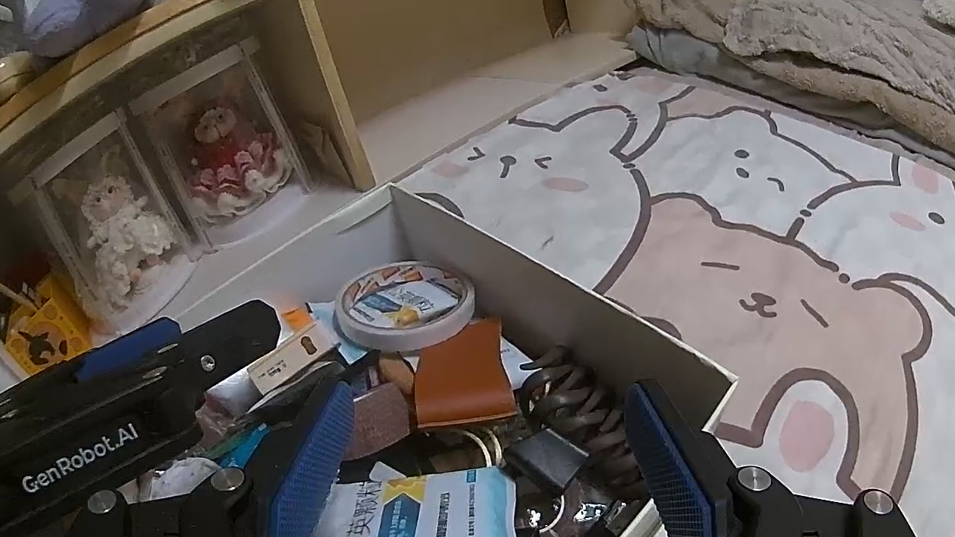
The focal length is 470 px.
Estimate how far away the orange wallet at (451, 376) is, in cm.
22.7
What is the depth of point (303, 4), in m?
0.384
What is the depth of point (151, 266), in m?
0.437
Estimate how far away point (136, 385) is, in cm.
9.2
